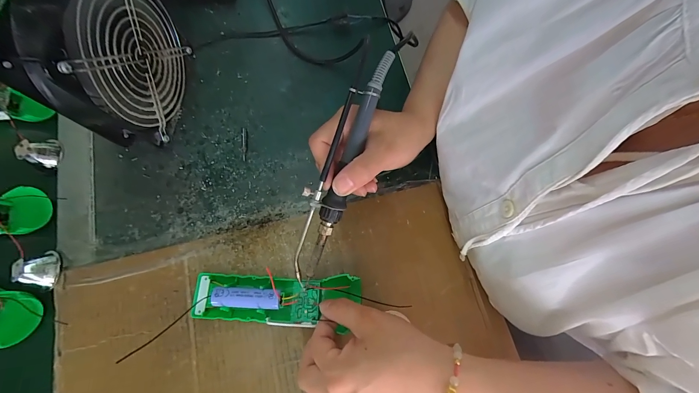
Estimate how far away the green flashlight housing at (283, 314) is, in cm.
27.8
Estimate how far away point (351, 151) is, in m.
0.237
